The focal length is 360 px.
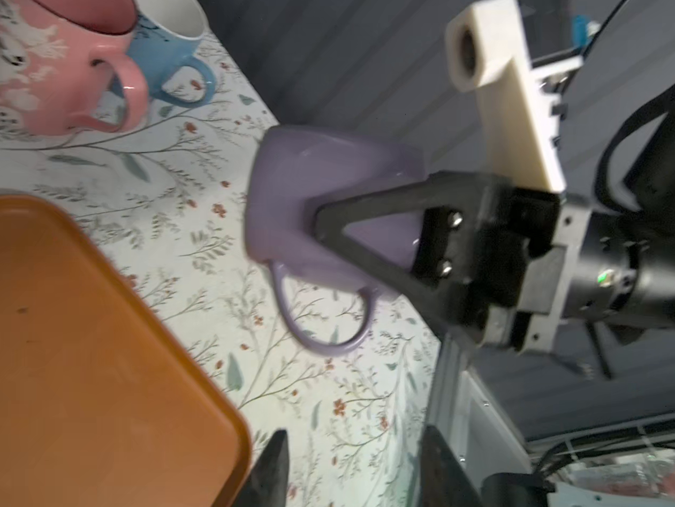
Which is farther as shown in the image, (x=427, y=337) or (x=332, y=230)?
(x=427, y=337)

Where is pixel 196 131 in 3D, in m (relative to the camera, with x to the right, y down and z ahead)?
(-0.167, -0.137, 0.437)

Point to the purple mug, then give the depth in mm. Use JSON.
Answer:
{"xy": [284, 171], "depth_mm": 177}

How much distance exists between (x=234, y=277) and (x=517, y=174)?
29.8 cm

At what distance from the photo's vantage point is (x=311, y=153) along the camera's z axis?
178mm

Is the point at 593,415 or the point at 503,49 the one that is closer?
the point at 503,49

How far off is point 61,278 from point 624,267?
1.179 ft

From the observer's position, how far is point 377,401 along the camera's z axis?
46.4 centimetres

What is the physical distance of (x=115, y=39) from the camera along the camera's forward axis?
257 millimetres

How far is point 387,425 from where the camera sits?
1.505 ft

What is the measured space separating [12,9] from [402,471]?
0.524 m

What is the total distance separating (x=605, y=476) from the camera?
58.4 centimetres

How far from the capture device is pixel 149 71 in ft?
1.156

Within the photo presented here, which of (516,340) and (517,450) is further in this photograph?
(517,450)

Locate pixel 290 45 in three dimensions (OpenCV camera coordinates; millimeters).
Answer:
(-71, -305, 558)

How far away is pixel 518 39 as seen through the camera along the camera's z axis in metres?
0.145

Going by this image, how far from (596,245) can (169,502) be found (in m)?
0.311

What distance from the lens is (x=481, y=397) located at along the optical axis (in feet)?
2.119
